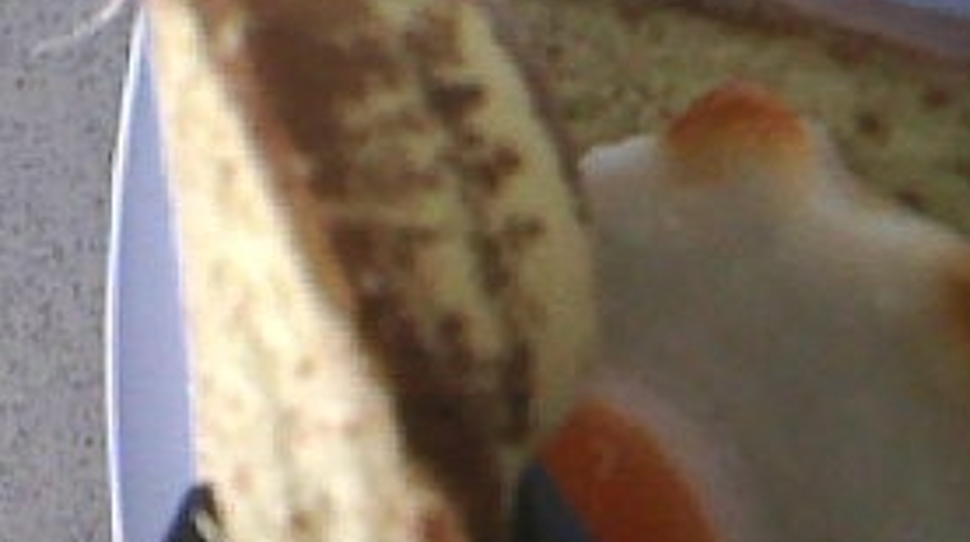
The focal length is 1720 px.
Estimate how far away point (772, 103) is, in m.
0.142
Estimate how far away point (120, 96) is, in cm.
33.3
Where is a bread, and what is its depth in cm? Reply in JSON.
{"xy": [386, 253], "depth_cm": 9.4}
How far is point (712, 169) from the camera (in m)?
0.144
